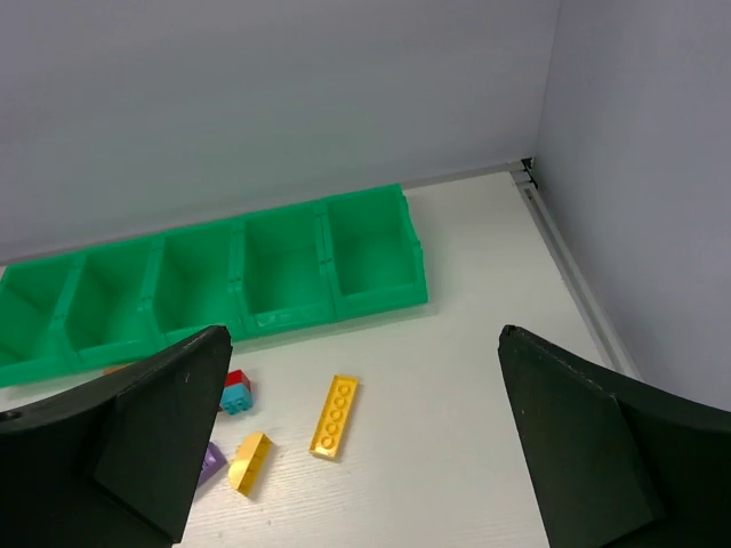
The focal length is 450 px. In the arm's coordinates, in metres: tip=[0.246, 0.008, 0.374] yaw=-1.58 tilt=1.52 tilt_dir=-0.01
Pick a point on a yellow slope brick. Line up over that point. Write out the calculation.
Yellow slope brick: at (248, 461)
Where the gripper would land: (420, 528)
Error right in the image ≈ -0.177 m
Error up in the image ≈ 0.062 m
Image right, in the arm's axes = (cos(yaw), sin(yaw)) = (cos(-1.58), sin(-1.58)) = (-0.009, -1.000)
Image up, in the arm's axes = (-sin(yaw), cos(yaw)) = (1.000, -0.009)
Move = error right × image right + error up × image up = -0.177 × (-0.009, -1.000) + 0.062 × (1.000, -0.009) = (0.064, 0.176) m
New position = tip + move = (0.246, 0.008) + (0.064, 0.176) = (0.310, 0.184) m
Distance to move = √(0.064² + 0.176²) = 0.187 m
Lined up already (within 0.02 m)? 0.187 ≥ 0.02, so no
